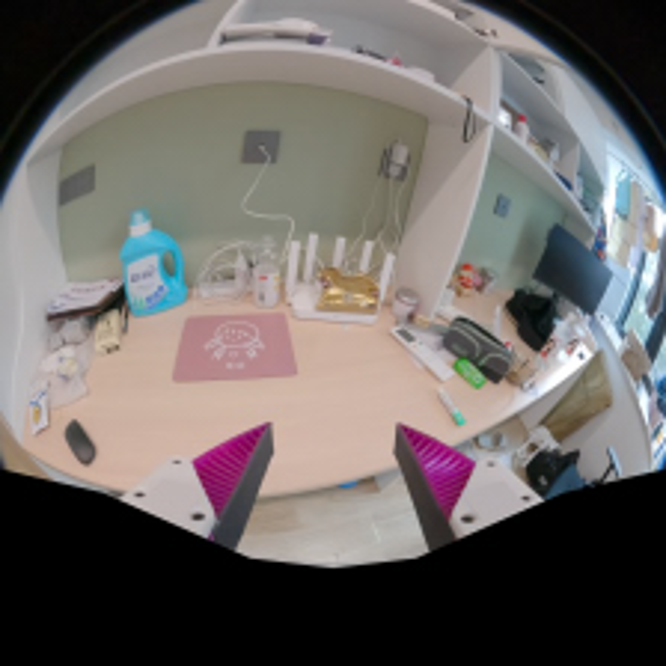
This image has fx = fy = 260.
**Depth of the white router from the viewer? Use millimeters. A rough figure will do. Return JSON.**
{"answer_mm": 652}

**Give the pixel coordinates of a blue detergent bottle. Return JSON.**
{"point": [153, 269]}

**Could you estimate how far the pink mouse mat is from the camera? Use millimeters. A rough figure will do. Return JSON.**
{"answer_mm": 536}

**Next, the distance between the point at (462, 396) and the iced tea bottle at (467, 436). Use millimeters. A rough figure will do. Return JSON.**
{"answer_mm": null}

**Find a beige desk and give the pixel. Return JSON.**
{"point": [328, 402]}

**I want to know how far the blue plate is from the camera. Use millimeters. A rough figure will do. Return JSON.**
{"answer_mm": null}

